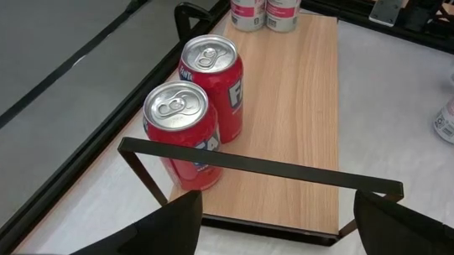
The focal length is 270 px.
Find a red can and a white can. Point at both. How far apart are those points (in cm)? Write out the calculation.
Red can: at (210, 62), depth ≈ 25.3 cm
White can: at (284, 18), depth ≈ 44.4 cm
Offset in the image plane ≈ 16.7 cm
Depth offset = 44.4 - 25.3 = 19.1 cm
Distance = sqrt(offset in the image plane^2 + depth offset^2) = sqrt(16.7^2 + 19.1^2) = 25.4 cm
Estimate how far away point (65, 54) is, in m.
1.784
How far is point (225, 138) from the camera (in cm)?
33.5
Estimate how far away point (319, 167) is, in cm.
34.0
